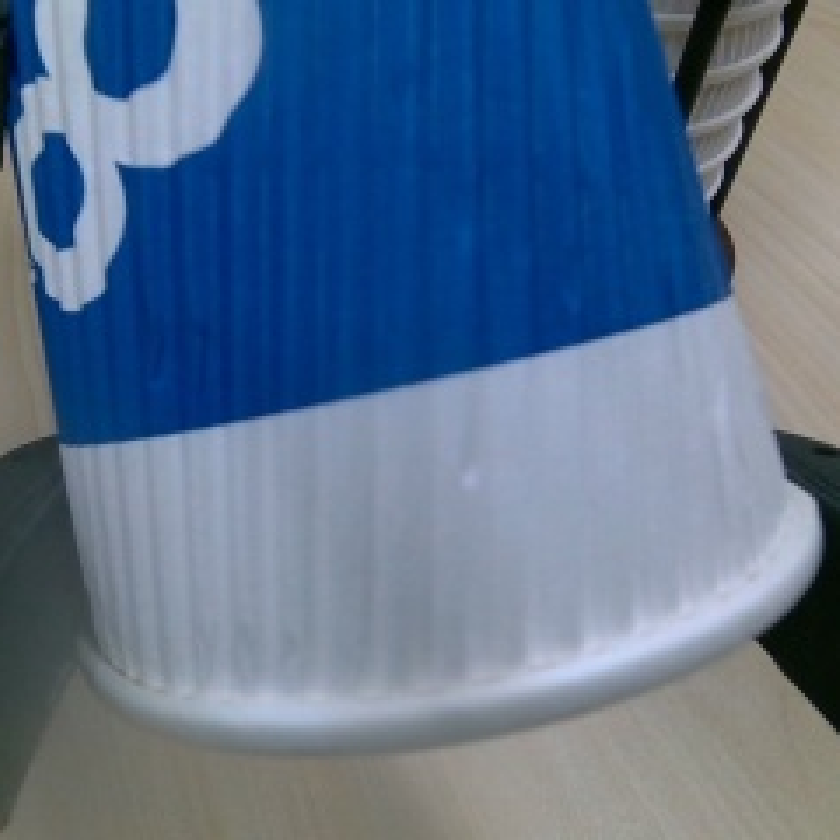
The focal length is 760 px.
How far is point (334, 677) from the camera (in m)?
0.07
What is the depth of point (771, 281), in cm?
27.3
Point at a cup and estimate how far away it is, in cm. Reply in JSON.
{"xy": [376, 351], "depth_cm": 5.3}
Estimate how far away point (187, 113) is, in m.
0.06
